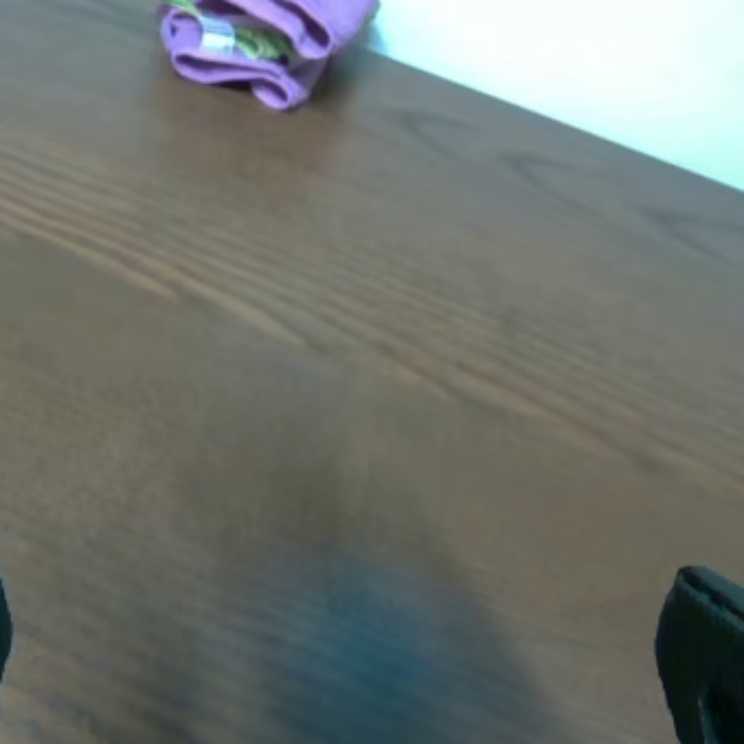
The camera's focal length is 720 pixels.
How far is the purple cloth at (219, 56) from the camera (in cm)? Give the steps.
Physical size ≈ 9.9 cm
Edges: (163, 36), (309, 89)
Size in the image = √((309 − 163)² + (89 − 36)²) = 155 px
Depth = focal length × physical size ÷ size in the image = 720 × 9.9 ÷ 155 = 46.0 cm
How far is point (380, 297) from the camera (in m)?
0.364
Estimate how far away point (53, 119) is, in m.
0.395
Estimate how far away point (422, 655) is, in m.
0.239
